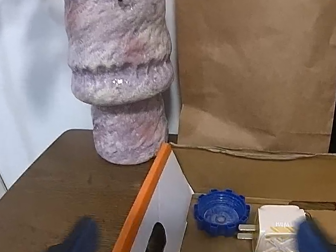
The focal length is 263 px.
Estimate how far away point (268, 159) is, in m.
0.247
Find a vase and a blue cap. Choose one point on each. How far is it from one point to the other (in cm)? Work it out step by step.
Vase: at (118, 62), depth ≈ 25.3 cm
Blue cap: at (221, 212), depth ≈ 23.9 cm
Difference in the image plane ≈ 18.0 cm
Depth difference = 25.3 - 23.9 = 1.4 cm
Distance = √(difference in the image plane² + depth difference²) = √(18.0² + 1.4²) = 18.1 cm
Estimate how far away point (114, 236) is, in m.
0.241
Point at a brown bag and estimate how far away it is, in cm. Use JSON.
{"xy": [257, 54], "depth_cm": 28.2}
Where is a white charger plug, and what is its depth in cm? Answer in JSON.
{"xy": [276, 230], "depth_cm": 19.5}
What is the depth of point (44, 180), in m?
0.312
